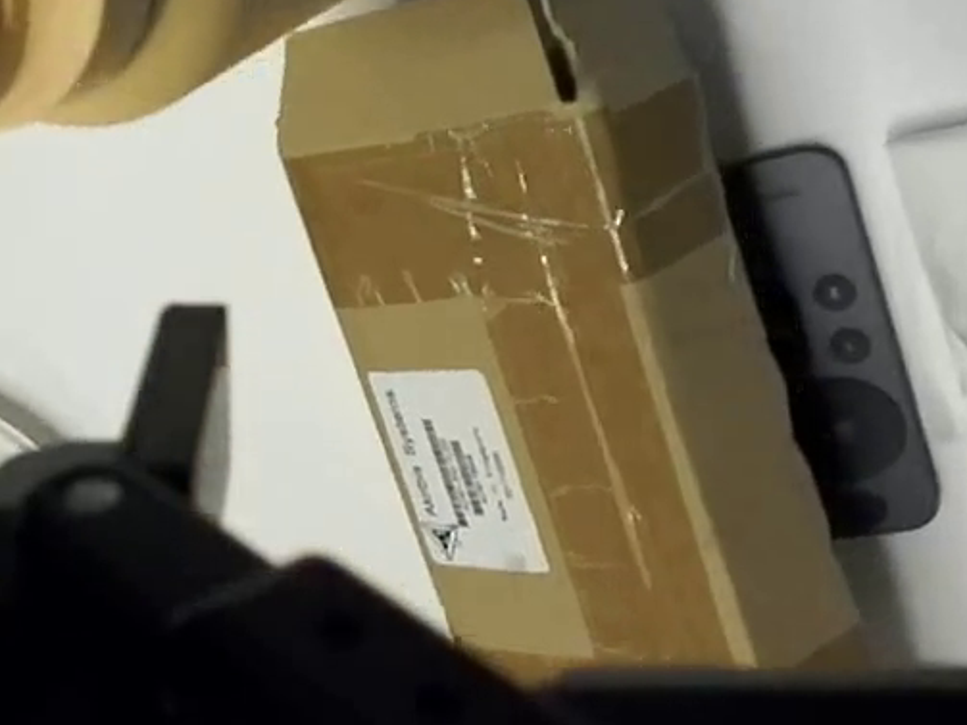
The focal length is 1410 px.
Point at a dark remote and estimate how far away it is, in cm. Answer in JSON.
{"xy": [789, 187], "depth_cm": 45.8}
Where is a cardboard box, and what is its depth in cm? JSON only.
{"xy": [498, 158], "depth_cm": 41.5}
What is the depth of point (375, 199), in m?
0.452
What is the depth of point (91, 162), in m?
0.561
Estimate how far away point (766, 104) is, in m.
0.458
